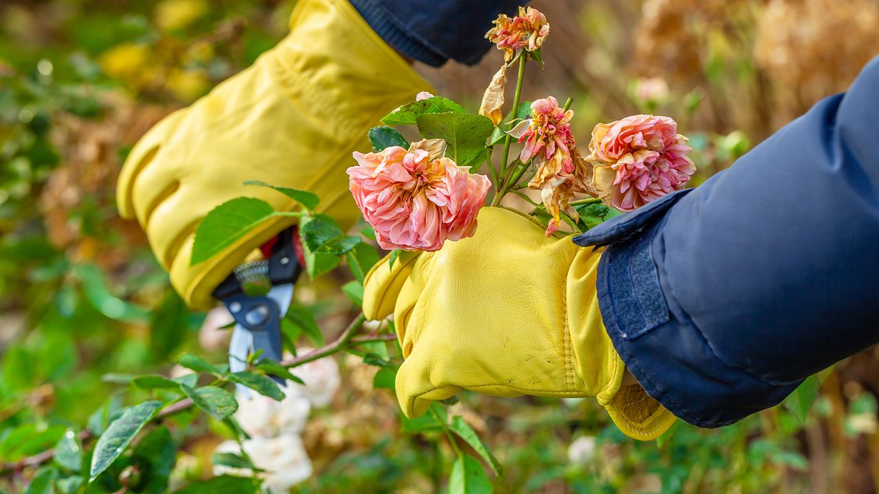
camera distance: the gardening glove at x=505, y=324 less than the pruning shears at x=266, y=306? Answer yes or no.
yes

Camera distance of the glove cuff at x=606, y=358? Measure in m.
approximately 0.574 meters

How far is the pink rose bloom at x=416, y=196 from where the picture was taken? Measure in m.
approximately 0.545 meters

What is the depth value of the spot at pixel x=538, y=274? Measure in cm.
approximately 57.9 centimeters

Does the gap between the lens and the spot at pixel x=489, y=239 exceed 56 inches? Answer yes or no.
no

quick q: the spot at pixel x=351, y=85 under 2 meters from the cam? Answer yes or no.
yes

